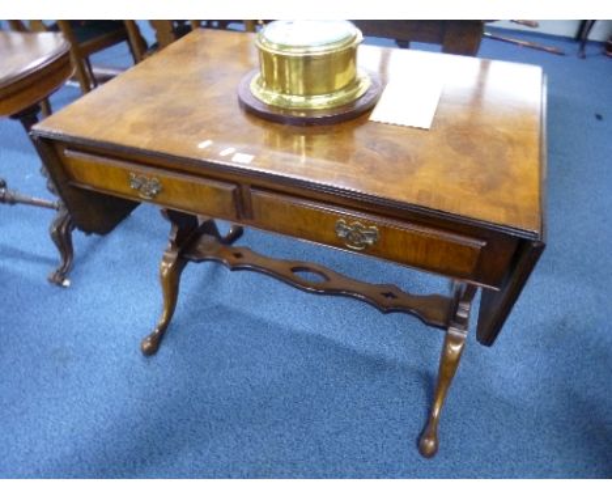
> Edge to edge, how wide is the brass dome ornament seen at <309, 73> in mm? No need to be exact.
Looks like 227 mm.
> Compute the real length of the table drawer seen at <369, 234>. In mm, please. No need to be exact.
Probably 364 mm.
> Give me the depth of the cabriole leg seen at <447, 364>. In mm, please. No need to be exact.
1085 mm or so.
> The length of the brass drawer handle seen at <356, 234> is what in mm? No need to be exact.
It's about 66 mm long.
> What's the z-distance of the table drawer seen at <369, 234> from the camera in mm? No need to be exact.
I'd say 871 mm.
